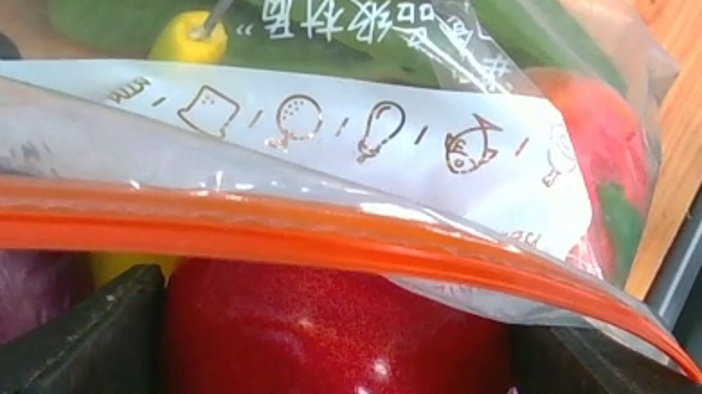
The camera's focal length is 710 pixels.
To make space for a caption beside the orange zip strip seen at (116, 209), away from the glossy red round fruit seen at (332, 389), should the image be padded on the right or left edge?
left
In the horizontal range covered by the orange zip strip seen at (116, 209) and the glossy red round fruit seen at (332, 389), is the glossy red round fruit seen at (332, 389) at the right or left end?
right
